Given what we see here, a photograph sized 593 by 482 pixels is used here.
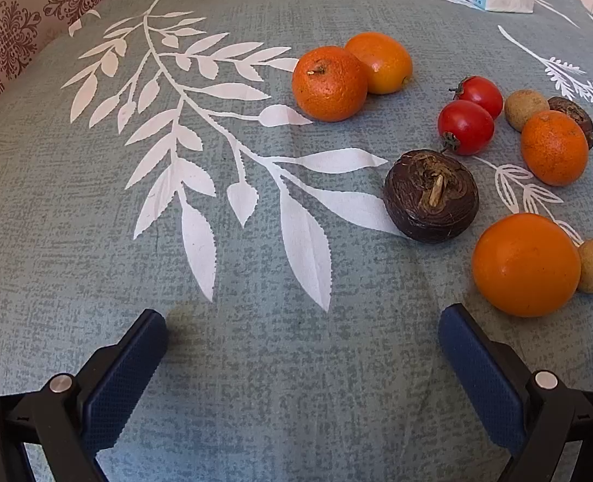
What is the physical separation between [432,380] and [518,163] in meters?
0.123

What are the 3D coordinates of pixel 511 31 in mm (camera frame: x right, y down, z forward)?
(201, -191, 219)

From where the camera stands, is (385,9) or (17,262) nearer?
(17,262)

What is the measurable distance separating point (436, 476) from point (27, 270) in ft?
0.629

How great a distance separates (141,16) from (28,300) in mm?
300

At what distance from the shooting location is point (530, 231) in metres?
0.092

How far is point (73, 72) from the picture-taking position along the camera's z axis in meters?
0.210

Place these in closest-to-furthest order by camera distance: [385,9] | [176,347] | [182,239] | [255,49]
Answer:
[176,347]
[182,239]
[255,49]
[385,9]

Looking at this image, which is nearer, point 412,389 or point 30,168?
point 412,389

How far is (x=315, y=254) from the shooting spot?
0.127 meters

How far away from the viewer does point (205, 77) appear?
0.643ft

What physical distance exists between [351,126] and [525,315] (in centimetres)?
12.1

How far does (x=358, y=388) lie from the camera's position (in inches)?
3.93

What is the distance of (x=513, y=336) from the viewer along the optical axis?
103 millimetres

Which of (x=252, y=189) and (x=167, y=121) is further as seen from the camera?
(x=167, y=121)

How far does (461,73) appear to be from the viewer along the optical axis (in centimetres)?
18.5

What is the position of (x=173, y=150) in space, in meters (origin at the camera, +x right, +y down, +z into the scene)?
(-0.064, -0.046, 0.161)

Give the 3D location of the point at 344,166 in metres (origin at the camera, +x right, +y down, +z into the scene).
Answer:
(0.022, -0.034, 0.149)

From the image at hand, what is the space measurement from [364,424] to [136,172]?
152mm

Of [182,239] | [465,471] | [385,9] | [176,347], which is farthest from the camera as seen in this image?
[385,9]

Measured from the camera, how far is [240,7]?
250mm

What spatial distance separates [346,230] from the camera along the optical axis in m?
0.133

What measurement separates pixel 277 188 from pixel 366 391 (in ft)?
0.292
